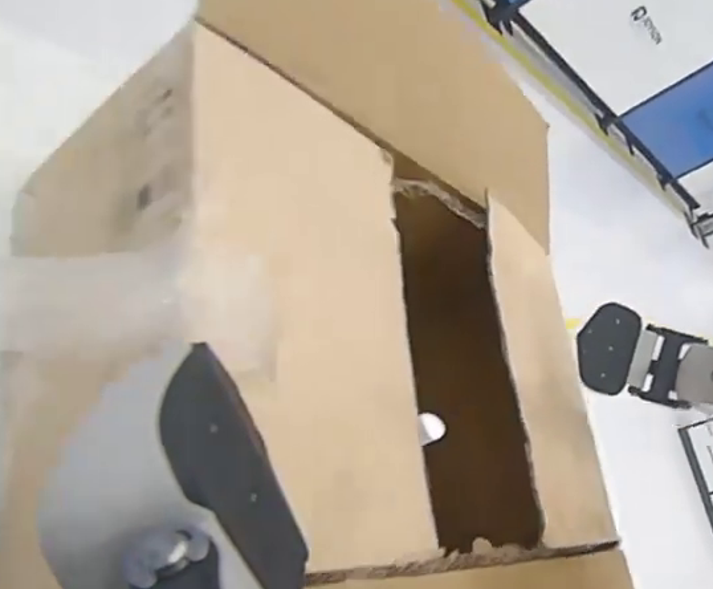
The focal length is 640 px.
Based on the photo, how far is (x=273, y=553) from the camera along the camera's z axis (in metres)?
0.099

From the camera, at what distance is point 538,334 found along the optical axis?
42.8 cm

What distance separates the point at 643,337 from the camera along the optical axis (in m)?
0.366

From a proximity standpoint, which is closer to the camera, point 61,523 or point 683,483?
point 61,523

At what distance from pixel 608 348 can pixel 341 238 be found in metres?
0.181

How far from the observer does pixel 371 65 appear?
1.231 feet

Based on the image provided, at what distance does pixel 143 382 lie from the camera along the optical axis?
10.1cm

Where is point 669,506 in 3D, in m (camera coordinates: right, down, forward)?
(1.298, 0.892, 2.391)

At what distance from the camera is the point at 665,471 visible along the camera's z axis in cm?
252.2

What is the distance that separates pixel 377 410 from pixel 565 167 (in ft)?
9.972

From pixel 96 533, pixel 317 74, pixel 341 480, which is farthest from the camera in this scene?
pixel 317 74

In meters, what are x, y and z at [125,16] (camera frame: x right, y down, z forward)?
(-0.453, -0.554, 1.473)

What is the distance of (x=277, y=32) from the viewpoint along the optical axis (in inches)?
12.81

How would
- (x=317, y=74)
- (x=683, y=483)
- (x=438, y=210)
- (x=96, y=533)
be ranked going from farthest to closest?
1. (x=683, y=483)
2. (x=438, y=210)
3. (x=317, y=74)
4. (x=96, y=533)

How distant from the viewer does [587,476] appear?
0.401 meters

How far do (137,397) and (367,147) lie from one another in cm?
27.3

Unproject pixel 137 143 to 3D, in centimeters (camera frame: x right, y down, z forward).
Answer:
(-8.8, -6.1, 30.0)

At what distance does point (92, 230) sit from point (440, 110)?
21.9cm

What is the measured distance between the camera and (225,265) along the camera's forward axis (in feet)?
0.824

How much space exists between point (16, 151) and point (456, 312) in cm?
28.2

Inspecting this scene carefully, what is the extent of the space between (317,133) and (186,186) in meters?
0.086

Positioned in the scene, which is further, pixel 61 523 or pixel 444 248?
pixel 444 248

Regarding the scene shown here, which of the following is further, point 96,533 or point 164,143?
point 164,143
